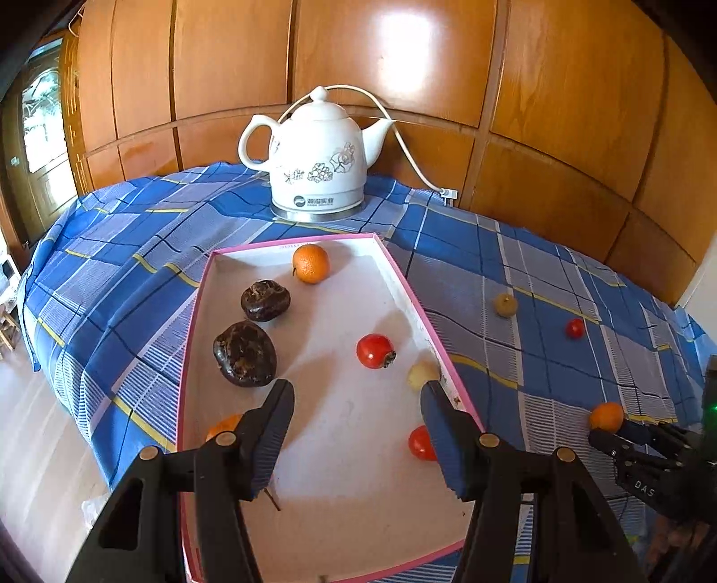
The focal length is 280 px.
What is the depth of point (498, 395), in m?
0.202
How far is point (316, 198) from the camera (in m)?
0.357
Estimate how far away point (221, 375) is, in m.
0.194
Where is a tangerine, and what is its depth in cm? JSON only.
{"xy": [310, 263], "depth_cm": 25.7}
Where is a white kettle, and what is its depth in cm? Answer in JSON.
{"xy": [320, 156], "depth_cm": 31.6}
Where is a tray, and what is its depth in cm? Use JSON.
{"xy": [199, 314], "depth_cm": 21.2}
